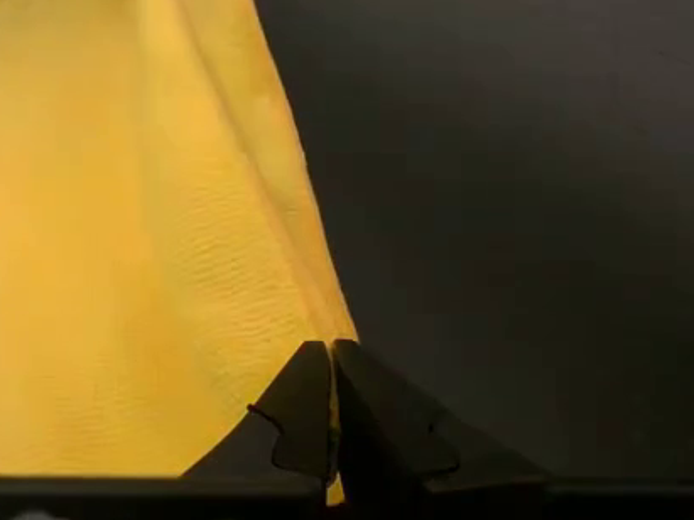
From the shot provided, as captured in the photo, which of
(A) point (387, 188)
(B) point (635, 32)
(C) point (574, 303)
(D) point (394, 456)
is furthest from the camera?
(B) point (635, 32)

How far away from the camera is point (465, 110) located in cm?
19.6

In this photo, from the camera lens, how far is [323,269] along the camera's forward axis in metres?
0.160

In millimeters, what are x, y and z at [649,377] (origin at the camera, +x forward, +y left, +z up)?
(138, -70, -28)

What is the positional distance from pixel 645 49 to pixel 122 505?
22.7 centimetres

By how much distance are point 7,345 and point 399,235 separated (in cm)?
12.3

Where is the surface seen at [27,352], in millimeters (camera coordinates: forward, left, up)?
(152, 95, -27)

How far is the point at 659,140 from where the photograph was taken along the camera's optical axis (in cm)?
18.1

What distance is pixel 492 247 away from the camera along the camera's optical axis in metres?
0.162

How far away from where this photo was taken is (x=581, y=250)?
6.28 inches

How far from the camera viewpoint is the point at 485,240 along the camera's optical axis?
0.164 m

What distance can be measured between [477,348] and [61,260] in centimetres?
12.9

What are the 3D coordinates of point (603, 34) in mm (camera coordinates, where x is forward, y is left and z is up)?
(213, -92, 82)

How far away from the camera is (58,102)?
0.206 metres

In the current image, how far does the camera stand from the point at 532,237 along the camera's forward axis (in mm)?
163

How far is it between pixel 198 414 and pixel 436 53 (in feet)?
0.522

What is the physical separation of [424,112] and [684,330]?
10.3 cm

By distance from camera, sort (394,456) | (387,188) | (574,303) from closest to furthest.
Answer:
(394,456), (574,303), (387,188)

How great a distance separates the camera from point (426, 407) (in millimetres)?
77

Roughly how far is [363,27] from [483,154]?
0.282 ft

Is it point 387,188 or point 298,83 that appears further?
point 298,83

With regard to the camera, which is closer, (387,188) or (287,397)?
(287,397)

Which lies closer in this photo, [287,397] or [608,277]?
[287,397]
